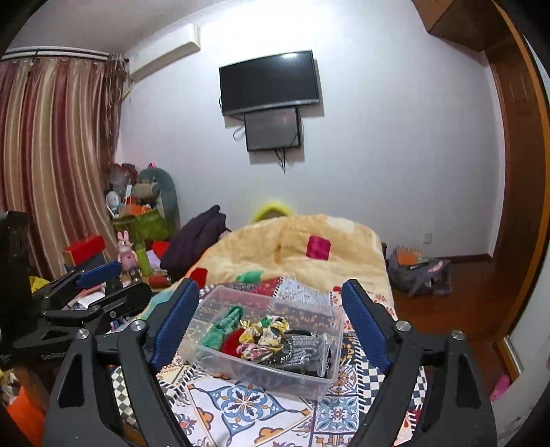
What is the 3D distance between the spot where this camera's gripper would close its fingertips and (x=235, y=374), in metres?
0.24

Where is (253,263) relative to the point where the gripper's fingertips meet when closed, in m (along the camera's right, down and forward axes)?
(-0.058, 0.097, 0.656)

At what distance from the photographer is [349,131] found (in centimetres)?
131.2

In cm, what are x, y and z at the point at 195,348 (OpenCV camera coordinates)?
(-10.9, 17.9, 26.7)

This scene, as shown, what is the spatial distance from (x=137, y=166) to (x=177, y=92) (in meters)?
0.87

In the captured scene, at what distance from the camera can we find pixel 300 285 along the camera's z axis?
56.6 centimetres

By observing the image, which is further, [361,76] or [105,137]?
[105,137]

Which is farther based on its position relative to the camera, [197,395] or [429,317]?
[429,317]

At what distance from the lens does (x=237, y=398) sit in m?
0.24

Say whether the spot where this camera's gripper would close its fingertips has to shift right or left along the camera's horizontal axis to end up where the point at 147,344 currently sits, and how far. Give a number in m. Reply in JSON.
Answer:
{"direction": "left", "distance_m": 0.049}

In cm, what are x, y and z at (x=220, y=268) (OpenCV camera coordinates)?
(-17.9, 14.9, 76.9)

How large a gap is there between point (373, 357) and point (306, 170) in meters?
1.51

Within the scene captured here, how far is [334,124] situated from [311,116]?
0.17 m

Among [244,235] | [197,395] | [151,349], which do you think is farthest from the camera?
[244,235]

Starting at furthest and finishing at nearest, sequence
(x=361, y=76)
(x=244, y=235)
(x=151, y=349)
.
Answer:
(x=361, y=76) > (x=244, y=235) > (x=151, y=349)

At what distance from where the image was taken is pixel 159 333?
0.07 metres

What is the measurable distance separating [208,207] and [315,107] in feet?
3.92

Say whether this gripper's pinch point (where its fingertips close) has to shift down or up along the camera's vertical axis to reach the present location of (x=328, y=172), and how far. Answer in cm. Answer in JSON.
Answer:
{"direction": "up", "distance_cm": 43.6}

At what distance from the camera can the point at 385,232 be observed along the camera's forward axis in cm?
148.4

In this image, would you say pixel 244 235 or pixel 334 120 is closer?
pixel 244 235

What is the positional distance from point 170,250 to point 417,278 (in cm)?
144.9

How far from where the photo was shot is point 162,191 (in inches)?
66.49

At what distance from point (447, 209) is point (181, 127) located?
2.35 metres

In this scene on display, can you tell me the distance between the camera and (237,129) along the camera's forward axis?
1507mm

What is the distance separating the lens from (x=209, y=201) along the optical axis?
176.8 centimetres

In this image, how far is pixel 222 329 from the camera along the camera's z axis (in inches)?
12.44

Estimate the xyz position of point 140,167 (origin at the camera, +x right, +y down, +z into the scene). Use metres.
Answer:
(-1.320, -0.625, 1.839)
